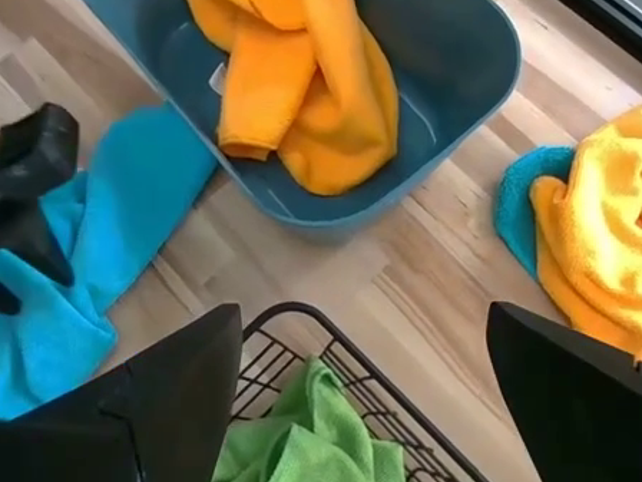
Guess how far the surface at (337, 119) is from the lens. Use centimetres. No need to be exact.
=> It's about 35 cm away.
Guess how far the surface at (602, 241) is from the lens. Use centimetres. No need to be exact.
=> It's about 32 cm away.
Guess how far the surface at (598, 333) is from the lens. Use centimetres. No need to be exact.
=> It's about 32 cm away.
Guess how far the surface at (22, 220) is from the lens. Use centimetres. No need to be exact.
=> It's about 26 cm away.
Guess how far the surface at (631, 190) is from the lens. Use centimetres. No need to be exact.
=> It's about 34 cm away.
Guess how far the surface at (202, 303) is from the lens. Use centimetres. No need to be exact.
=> It's about 36 cm away.
